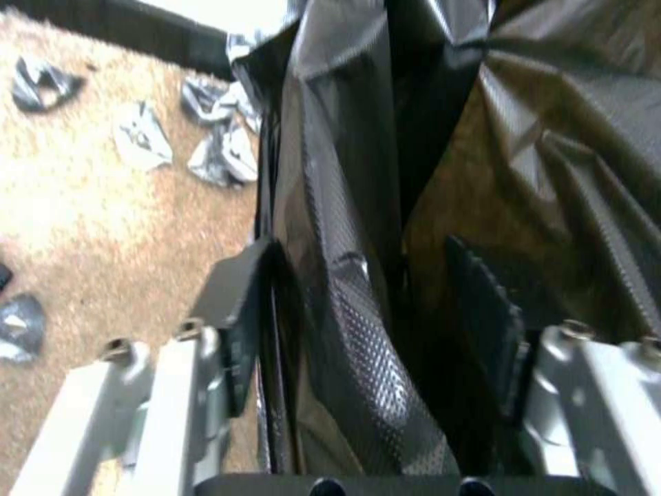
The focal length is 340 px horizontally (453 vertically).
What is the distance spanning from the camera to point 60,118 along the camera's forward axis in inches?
12.76

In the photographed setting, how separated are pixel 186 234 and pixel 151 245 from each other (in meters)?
0.033

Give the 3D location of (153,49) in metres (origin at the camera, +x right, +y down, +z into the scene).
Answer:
(-0.199, -0.170, 0.373)

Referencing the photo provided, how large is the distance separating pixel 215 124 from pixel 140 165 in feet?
0.284

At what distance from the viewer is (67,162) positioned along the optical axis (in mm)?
316

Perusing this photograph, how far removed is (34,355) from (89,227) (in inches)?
3.56

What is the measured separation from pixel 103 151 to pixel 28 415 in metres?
0.185

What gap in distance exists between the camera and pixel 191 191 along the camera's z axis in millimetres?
352

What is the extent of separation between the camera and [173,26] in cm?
36.0

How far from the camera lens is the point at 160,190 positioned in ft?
1.117

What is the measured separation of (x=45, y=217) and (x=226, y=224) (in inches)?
6.15

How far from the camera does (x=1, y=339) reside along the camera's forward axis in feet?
0.859

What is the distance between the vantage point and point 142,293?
0.309 meters

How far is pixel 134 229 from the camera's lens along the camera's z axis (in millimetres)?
322

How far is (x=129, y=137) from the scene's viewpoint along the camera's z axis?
0.340 metres

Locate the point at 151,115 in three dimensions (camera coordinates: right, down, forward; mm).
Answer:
(-192, -108, 356)

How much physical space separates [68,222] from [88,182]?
35mm

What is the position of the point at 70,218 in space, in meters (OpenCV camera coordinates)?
(-0.239, -0.023, 0.304)
